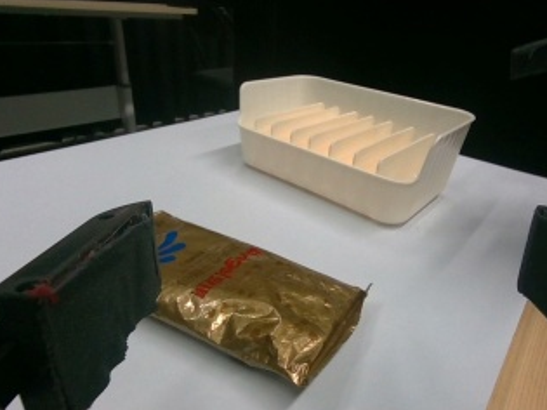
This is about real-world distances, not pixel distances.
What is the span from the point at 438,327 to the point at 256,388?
0.414 feet

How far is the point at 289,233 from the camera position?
1.092 feet

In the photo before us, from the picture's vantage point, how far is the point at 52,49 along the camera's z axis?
158.1cm

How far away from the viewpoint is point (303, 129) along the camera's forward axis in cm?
39.4

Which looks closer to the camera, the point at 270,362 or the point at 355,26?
the point at 270,362

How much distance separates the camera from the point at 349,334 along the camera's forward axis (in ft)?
0.719

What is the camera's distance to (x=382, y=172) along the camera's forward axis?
0.337 m

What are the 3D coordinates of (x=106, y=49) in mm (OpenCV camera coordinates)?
(-725, -682, 1710)

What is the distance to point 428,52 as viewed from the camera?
1.070m

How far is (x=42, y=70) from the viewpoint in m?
1.587

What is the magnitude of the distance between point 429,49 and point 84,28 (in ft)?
4.546

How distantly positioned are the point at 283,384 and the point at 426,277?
147 millimetres

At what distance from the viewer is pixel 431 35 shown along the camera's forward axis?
3.470 ft

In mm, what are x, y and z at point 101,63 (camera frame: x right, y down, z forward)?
(-754, -626, 1724)

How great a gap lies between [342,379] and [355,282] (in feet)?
0.280

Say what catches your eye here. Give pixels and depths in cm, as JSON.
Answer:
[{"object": "packet", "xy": [261, 301], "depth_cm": 22.2}]

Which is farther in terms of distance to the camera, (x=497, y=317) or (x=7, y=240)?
(x=7, y=240)

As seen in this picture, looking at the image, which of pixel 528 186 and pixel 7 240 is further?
pixel 528 186
